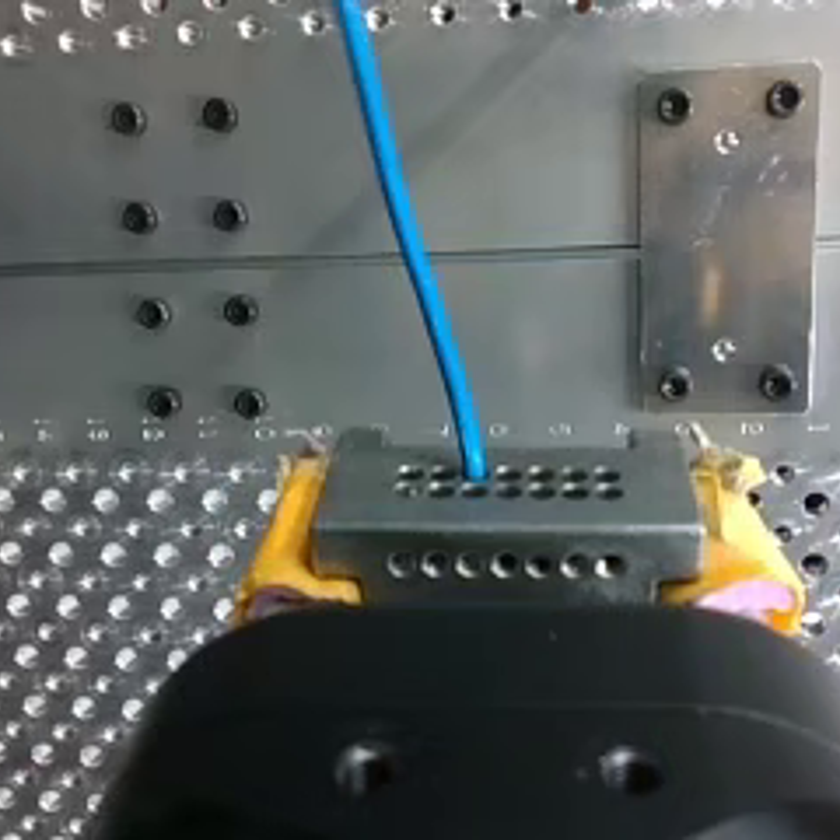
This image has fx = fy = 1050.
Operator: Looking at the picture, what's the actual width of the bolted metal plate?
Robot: ~0.054 m
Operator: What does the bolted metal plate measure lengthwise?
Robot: ~0.107 m
